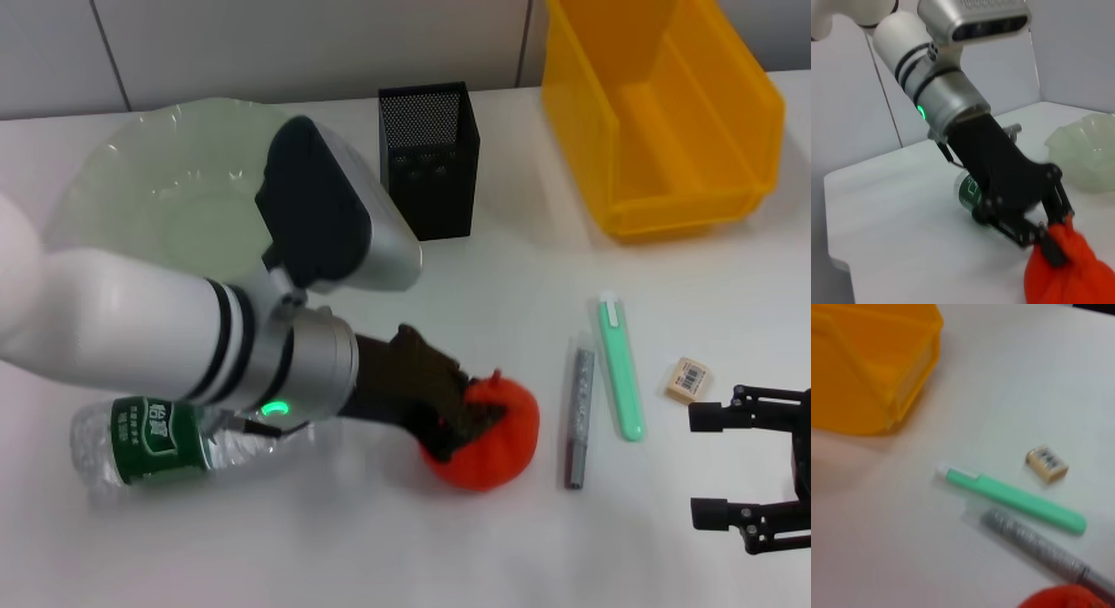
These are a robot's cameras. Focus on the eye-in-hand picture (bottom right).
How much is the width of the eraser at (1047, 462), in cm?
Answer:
Approximately 2.3 centimeters.
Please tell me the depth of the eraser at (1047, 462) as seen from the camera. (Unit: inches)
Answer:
Depth: 13.0 inches.
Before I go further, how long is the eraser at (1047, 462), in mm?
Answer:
Approximately 35 millimeters.
